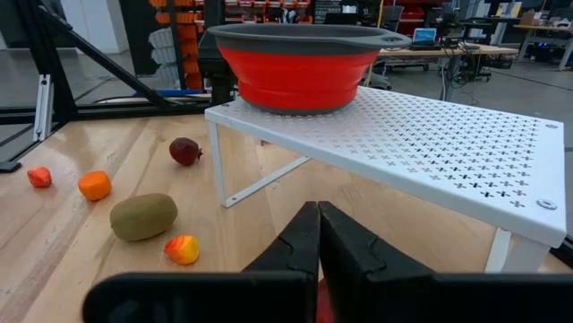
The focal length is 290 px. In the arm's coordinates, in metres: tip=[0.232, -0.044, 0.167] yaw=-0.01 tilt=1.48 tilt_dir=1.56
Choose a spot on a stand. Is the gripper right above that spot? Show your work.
Stand: at (430, 143)
Where the gripper would land: below the picture
Error right in the picture ≈ 0.112 m
Error up in the picture ≈ 0.142 m
Picture right, in the arm's axes = (cos(yaw), sin(yaw)) = (cos(-0.01), sin(-0.01)) = (1.000, -0.010)
Picture up, in the arm's axes = (-sin(yaw), cos(yaw)) = (0.010, 1.000)
Move = error right × picture right + error up × picture up = 0.112 × (1.000, -0.010) + 0.142 × (0.010, 1.000) = (0.113, 0.141) m
New position = tip + move = (0.232, -0.044) + (0.113, 0.141) = (0.345, 0.097) m
Distance to move = √(0.113² + 0.141²) = 0.181 m
Lined up (within 0.02 m)? 0.181 ≥ 0.02, so no
